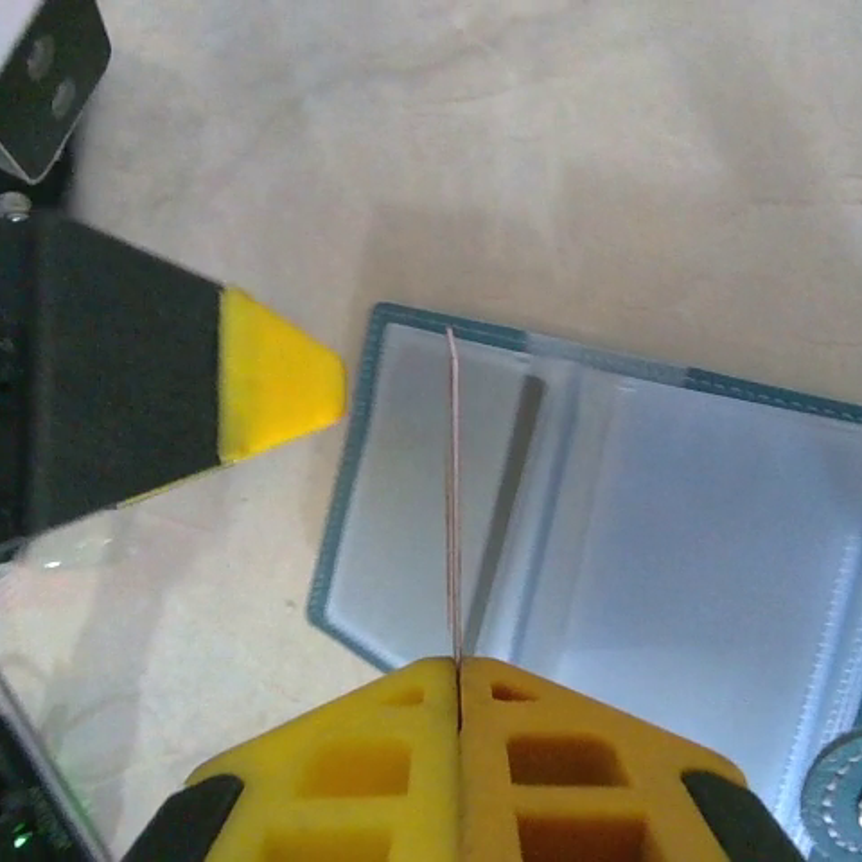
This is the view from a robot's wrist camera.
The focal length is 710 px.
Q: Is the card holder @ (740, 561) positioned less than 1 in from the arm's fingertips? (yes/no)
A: no
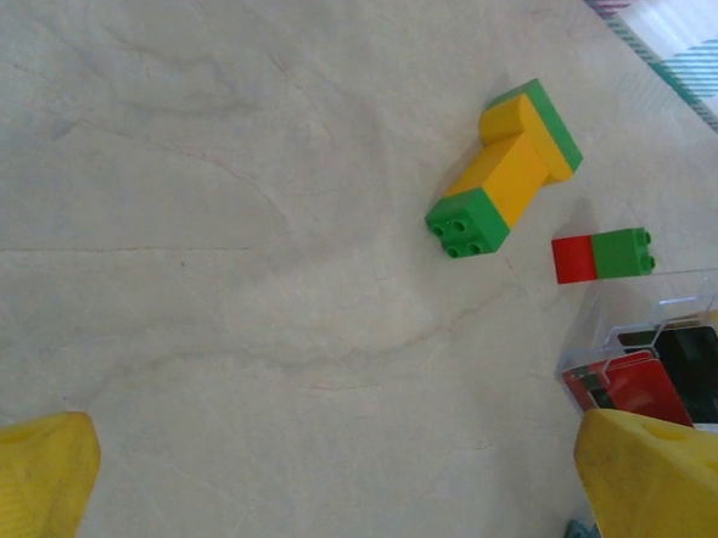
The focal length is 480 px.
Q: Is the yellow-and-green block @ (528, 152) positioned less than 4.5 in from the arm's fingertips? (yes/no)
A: no
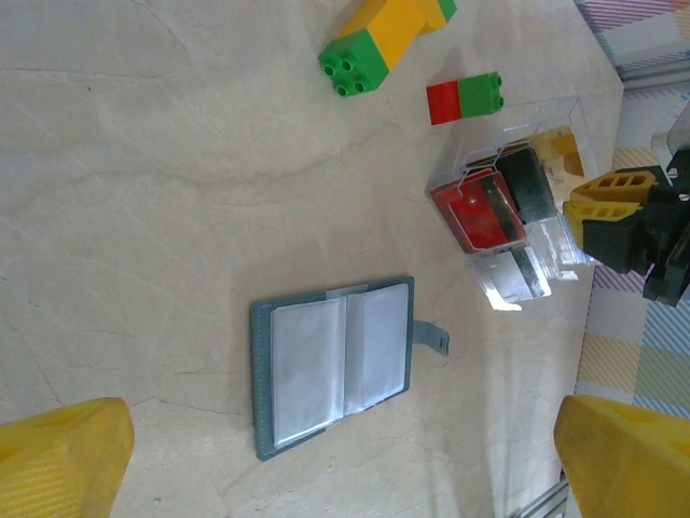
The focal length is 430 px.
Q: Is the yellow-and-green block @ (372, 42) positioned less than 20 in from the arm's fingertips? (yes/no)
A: yes
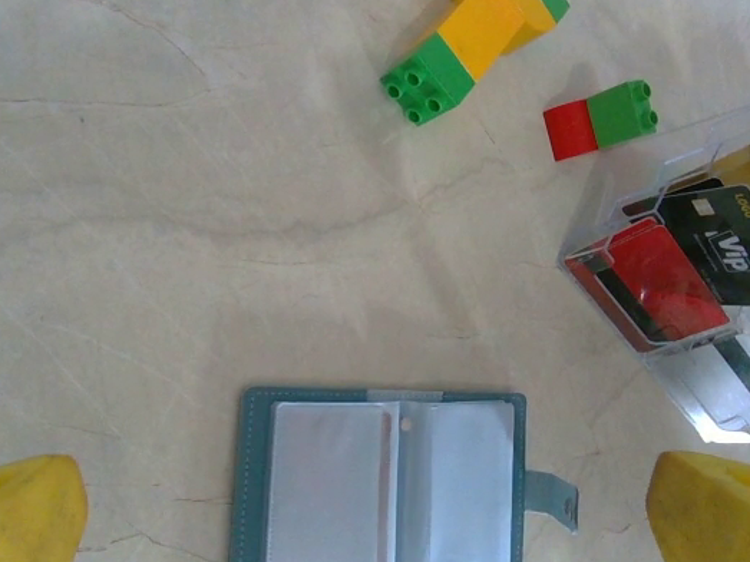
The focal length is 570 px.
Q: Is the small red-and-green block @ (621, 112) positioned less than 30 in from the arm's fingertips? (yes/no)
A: yes
